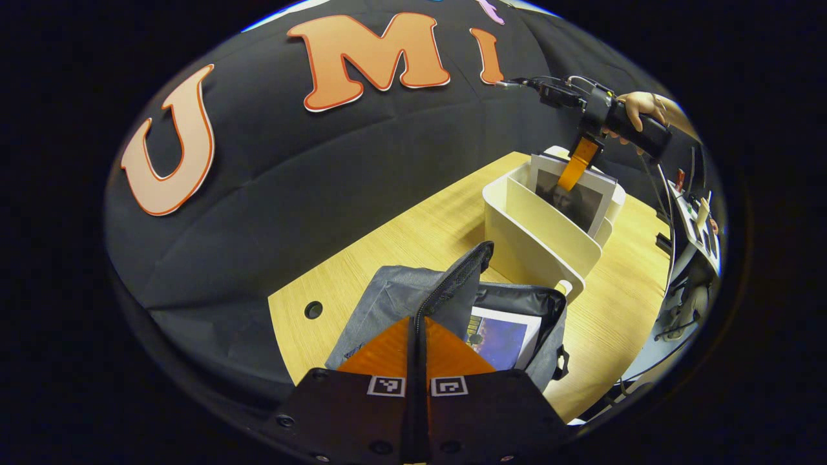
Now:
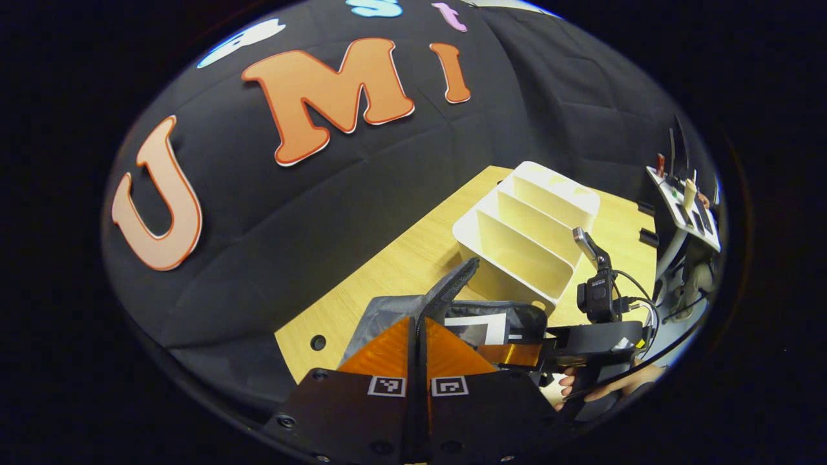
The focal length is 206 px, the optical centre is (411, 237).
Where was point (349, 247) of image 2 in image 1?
[364, 208]
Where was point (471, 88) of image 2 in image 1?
[505, 74]
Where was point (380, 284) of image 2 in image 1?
[391, 251]
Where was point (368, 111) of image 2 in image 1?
[405, 74]
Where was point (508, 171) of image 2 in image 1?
[532, 157]
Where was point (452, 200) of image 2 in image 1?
[474, 178]
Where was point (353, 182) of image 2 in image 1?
[380, 139]
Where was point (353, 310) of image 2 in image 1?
[358, 276]
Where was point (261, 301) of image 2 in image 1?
[259, 258]
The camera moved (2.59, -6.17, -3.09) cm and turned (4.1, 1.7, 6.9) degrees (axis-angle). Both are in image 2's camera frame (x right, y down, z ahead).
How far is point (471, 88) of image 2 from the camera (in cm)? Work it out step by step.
Match in image 1: (505, 74)
Lens distortion: too large to triangulate
Depth by eye: about 53.6 cm
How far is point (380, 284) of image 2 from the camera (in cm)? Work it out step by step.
Match in image 1: (391, 251)
Lens distortion: too large to triangulate
Depth by eye: about 55.0 cm
